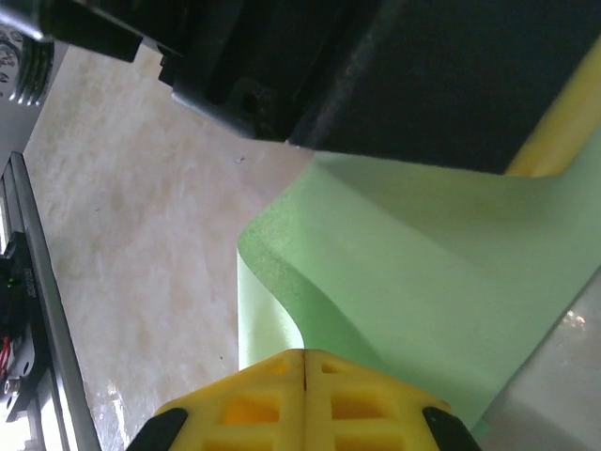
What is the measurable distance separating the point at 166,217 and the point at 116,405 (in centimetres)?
10.8

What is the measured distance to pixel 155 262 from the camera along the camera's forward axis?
21.0cm

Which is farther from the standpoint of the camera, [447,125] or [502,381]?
[502,381]

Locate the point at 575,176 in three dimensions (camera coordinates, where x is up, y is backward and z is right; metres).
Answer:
(0.013, -0.091, 0.068)

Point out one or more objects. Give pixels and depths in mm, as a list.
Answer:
- paper (423, 282): 109 mm

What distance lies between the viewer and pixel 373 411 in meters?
0.072

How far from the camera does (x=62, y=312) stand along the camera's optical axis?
0.935 feet

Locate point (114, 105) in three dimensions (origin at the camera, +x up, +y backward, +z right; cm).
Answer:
(10.5, -31.1, -15.8)

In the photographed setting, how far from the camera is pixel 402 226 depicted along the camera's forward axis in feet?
0.385

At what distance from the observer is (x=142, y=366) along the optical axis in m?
0.195

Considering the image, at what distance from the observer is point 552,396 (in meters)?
0.084

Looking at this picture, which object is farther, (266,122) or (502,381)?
(502,381)

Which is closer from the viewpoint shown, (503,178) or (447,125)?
(447,125)

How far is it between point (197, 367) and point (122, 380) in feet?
0.226

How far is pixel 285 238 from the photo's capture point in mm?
148

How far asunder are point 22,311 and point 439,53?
0.383 meters

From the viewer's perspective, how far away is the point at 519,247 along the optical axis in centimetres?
9.5

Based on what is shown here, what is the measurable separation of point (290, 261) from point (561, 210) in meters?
0.088
